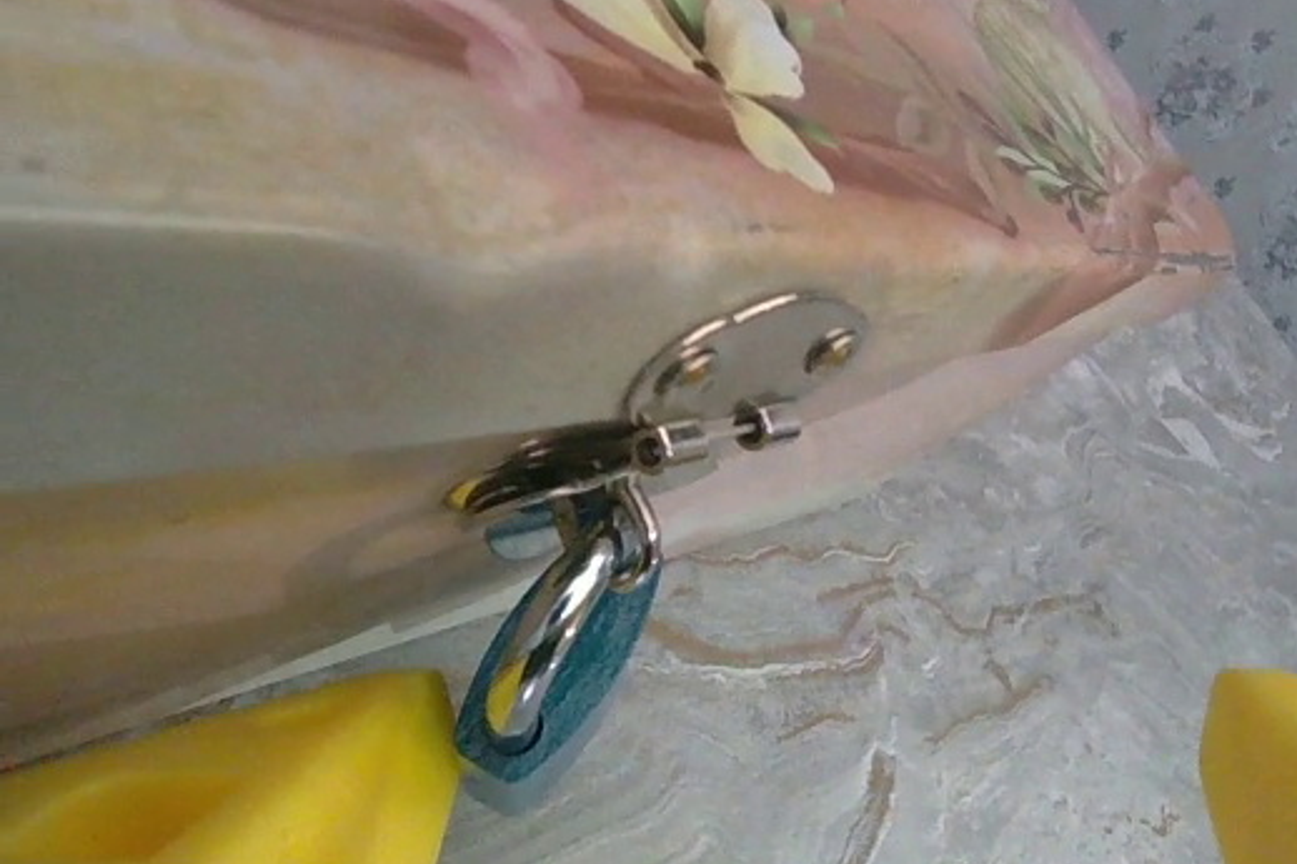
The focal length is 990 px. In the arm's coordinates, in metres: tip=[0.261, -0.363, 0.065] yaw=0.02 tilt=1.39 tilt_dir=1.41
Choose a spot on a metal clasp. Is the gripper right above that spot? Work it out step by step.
Metal clasp: at (749, 351)
Going straight down, the gripper lands at: (540, 857)
Offset right in the image ~ -0.029 m (as if seen from straight overhead; perspective puts the point's pixel right of the landing spot)
Offset up in the image ~ 0.012 m
Image right, in the arm's axes = (cos(yaw), sin(yaw)) = (cos(0.02), sin(0.02)) = (1.000, 0.020)
Image up, in the arm's axes = (-sin(yaw), cos(yaw)) = (-0.020, 1.000)
Move = offset right * image right + offset up * image up = -0.029 * (1.000, 0.020) + 0.012 * (-0.020, 1.000) = (-0.029, 0.011) m
Target = tip + move = (0.261, -0.363) + (-0.029, 0.011) = (0.232, -0.352) m
Distance to move = sqrt((-0.029)**2 + 0.011**2) = 0.031 m
Lined up (within 0.02 m)? 0.031 >= 0.02, so no
